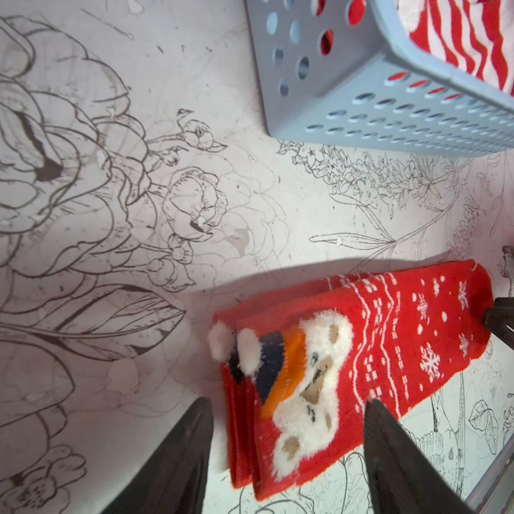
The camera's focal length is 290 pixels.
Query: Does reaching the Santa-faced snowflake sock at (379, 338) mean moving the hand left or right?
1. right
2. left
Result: 1. right
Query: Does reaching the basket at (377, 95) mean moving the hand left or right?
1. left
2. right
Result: 2. right
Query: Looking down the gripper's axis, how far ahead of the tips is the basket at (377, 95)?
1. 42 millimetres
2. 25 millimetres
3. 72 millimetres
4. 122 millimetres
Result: 3. 72 millimetres
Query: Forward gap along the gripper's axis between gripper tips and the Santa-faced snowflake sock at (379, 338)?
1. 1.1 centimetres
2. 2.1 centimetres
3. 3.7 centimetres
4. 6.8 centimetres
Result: 4. 6.8 centimetres
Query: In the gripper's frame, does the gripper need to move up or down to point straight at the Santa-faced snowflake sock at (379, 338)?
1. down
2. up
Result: 1. down
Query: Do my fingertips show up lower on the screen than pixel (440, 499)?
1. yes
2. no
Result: 2. no
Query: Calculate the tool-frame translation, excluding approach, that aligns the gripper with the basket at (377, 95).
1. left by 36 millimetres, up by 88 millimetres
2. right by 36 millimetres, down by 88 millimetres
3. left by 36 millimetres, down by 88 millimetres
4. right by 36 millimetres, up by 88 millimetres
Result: 4. right by 36 millimetres, up by 88 millimetres
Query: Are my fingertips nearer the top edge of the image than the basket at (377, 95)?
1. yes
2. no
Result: 2. no
